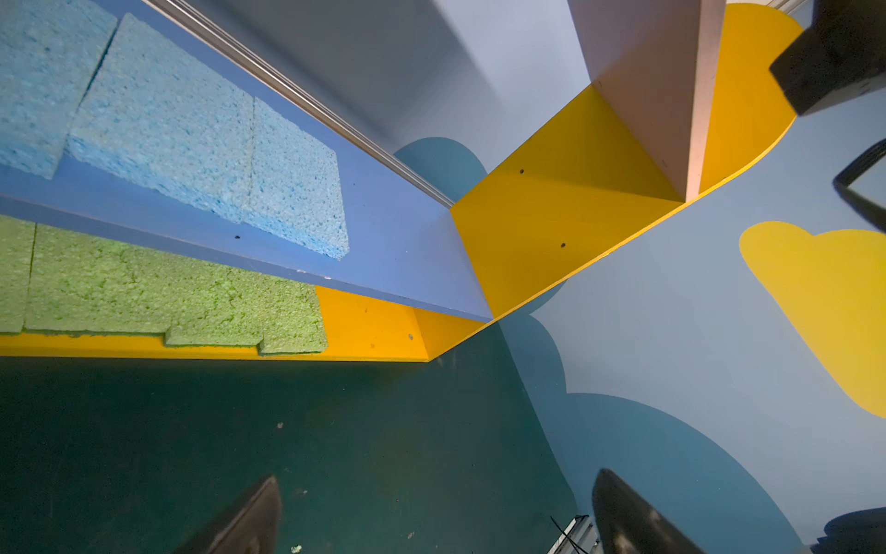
If a plan requires the green sponge near (106, 285) to be right of the gripper in the camera view, is that requirement met? Answer: no
Between the green sponge near (106, 285) and the image centre, which has the smaller pixel x-coordinate, the object or the centre? Answer: the object
